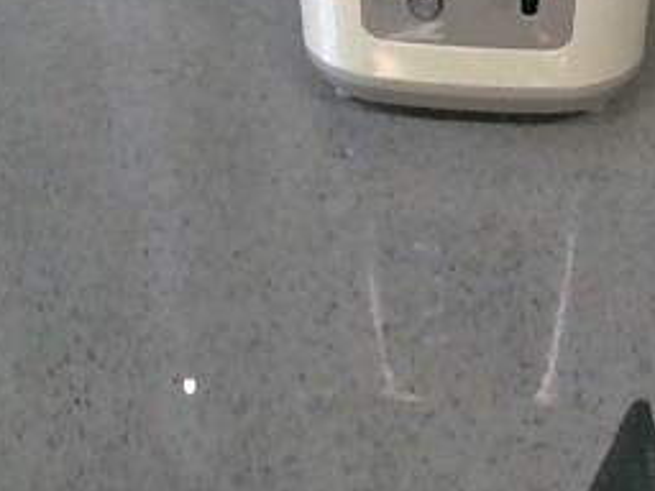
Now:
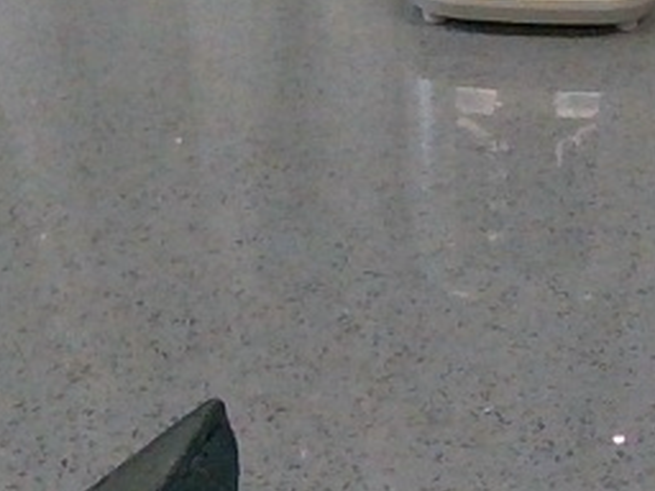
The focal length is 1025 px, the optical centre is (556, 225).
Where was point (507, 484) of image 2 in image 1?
out of view
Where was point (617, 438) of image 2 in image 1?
out of view
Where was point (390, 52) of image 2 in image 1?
[287, 148]
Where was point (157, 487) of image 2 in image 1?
on the gripper
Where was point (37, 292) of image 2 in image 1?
out of view
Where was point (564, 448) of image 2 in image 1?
out of view
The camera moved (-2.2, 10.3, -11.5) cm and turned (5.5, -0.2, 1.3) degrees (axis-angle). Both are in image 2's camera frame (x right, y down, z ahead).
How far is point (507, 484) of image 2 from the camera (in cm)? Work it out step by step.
Match in image 1: out of view, so can't triangulate
Estimated depth ≈ 28.5 cm
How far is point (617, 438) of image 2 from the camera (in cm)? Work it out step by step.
Match in image 1: out of view, so can't triangulate
Estimated depth ≈ 30.2 cm
